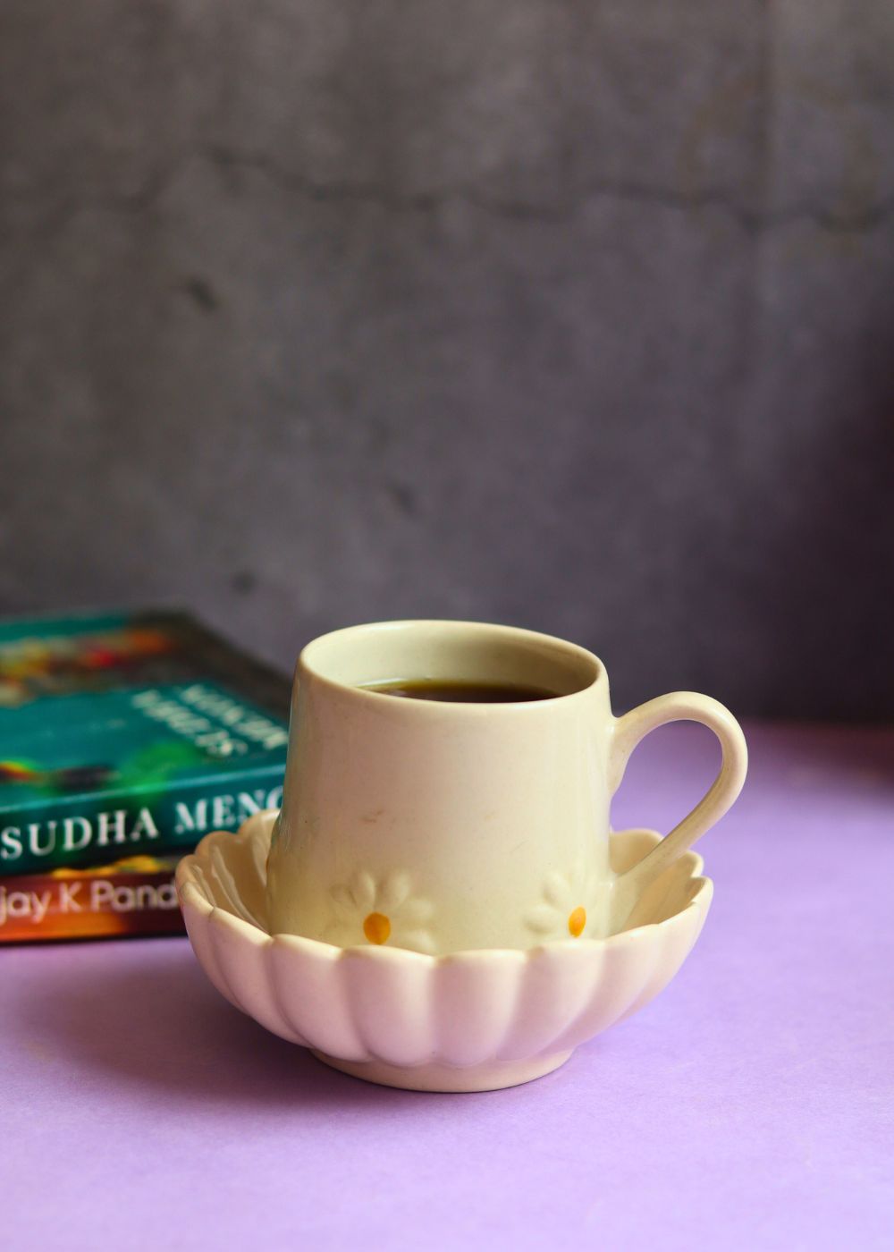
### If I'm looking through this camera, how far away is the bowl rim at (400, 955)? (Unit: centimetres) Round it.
~51 centimetres

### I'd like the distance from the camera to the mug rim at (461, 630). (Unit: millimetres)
~593 millimetres

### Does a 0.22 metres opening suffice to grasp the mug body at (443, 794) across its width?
Yes

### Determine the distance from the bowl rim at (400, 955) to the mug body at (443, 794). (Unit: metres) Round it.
~0.04 metres

